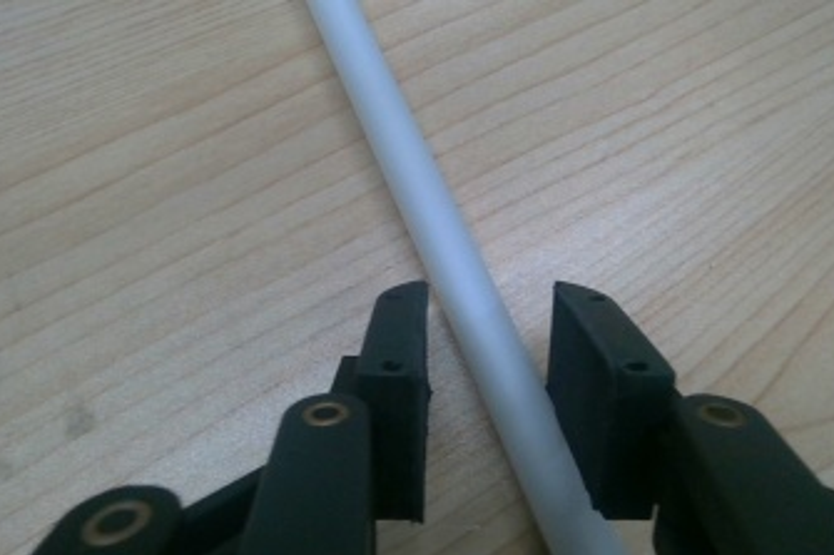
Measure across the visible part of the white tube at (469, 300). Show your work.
Actual span ≈ 1.2 cm
Edges: (445, 311), (497, 288)
Span in pixels = √((497 − 445)² + (311 − 288)²) = 57 px
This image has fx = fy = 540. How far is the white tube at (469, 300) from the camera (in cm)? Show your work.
Depth = focal length × actual span / span in pixels = 540 × 1.2 / 57 = 11.4 cm
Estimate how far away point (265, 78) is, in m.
0.14
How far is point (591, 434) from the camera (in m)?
0.08
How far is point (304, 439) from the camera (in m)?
0.07
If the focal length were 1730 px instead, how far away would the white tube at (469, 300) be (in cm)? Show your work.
Depth = focal length × actual span / span in pixels = 1730 × 1.2 / 57 = 36.4 cm
